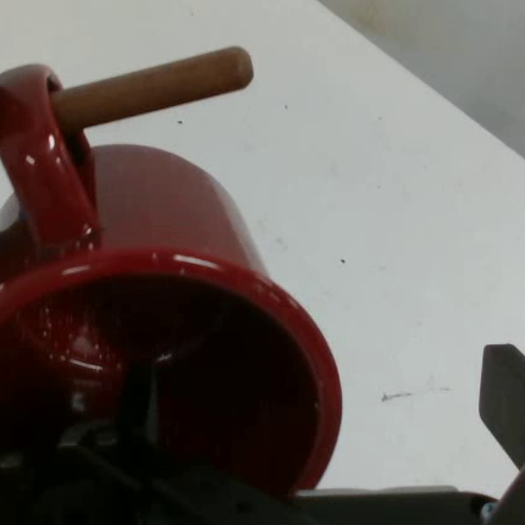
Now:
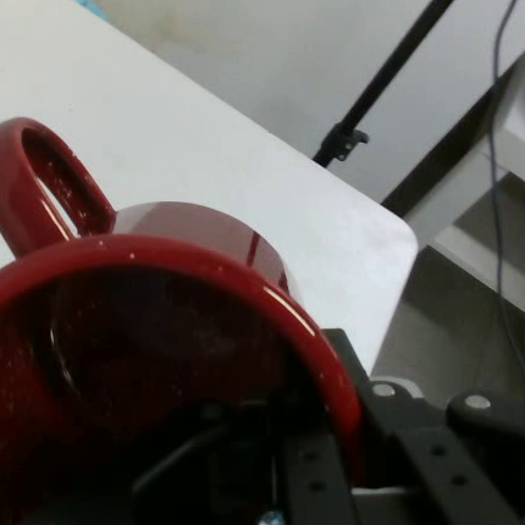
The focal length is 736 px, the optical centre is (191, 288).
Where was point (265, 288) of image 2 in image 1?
moved
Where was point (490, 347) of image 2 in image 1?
out of view
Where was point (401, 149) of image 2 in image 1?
out of view
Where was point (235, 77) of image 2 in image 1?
[444, 70]
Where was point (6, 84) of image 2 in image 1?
hidden
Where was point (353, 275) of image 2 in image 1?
out of view
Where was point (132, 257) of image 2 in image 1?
moved
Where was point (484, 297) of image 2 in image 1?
out of view
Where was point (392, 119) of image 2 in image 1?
out of view
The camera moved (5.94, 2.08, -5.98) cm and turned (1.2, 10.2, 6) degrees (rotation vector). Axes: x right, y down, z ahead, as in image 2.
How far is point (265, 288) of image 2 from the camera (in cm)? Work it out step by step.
Match in image 1: it moved, so can't triangulate
Depth ~ 14.0 cm
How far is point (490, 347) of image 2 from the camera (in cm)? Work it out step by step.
Match in image 1: out of view, so can't triangulate
Depth ~ 174.3 cm
